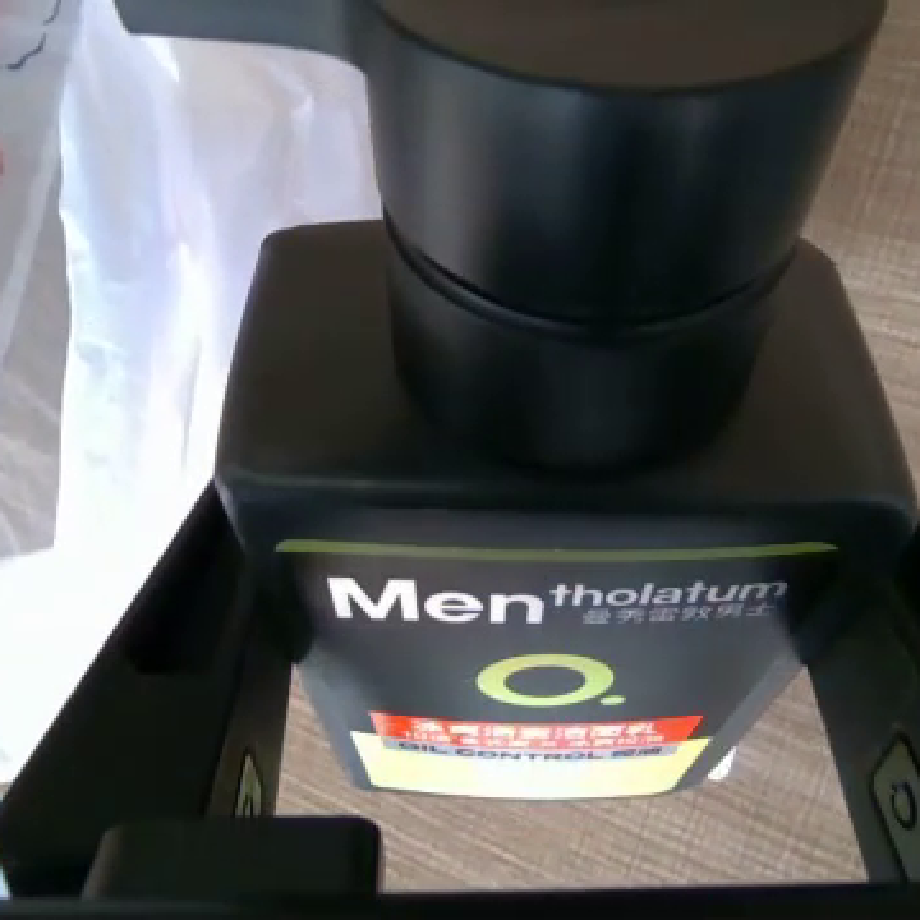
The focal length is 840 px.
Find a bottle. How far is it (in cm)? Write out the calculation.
Pixel: (560, 476)
Opposite edges: (227, 408), (872, 365)
Size in pixels = √((872 - 227)² + (408 - 365)²) = 646 px
True size ≈ 6.6 cm
Distance = focal length · true size / size in pixels = 840 · 6.6 / 646 = 8.6 cm
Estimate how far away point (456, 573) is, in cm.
8.6
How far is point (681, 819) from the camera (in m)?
0.242
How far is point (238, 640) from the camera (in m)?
0.085
